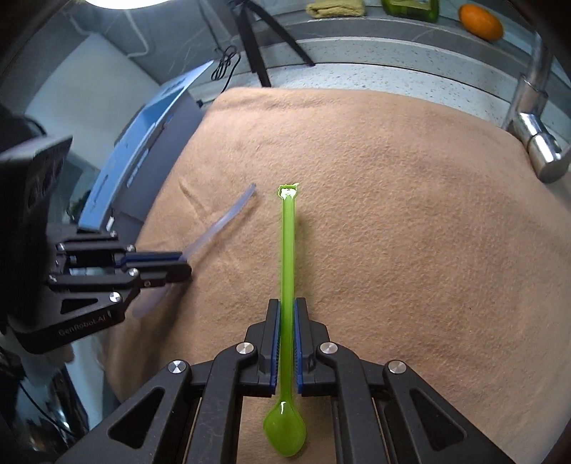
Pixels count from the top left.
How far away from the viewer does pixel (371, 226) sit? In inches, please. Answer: 5.1in
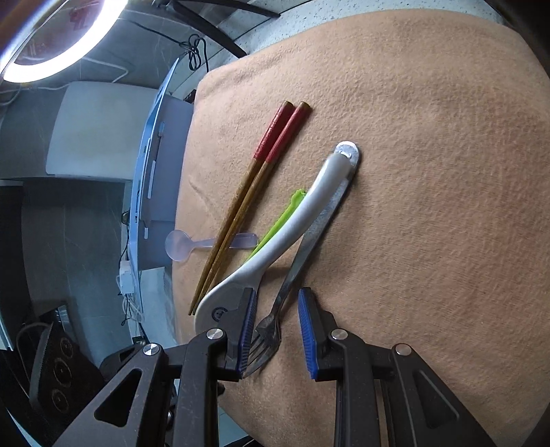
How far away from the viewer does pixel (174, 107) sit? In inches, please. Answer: 8.8in
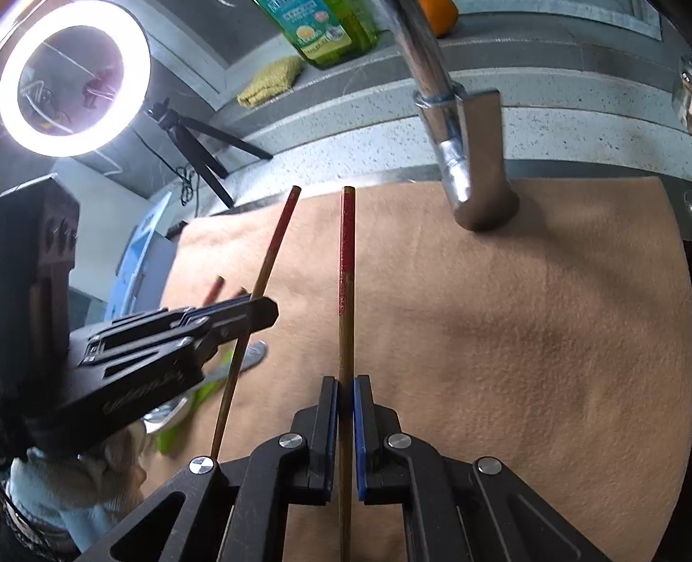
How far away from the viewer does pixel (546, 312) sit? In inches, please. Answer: 4.9in
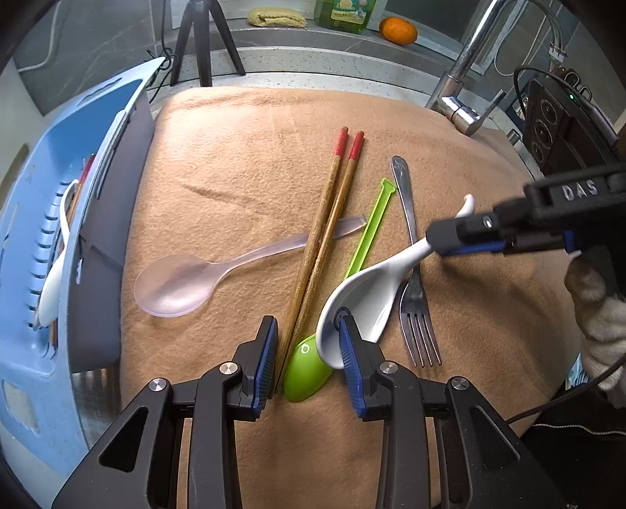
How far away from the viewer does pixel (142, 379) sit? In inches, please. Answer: 4.0in
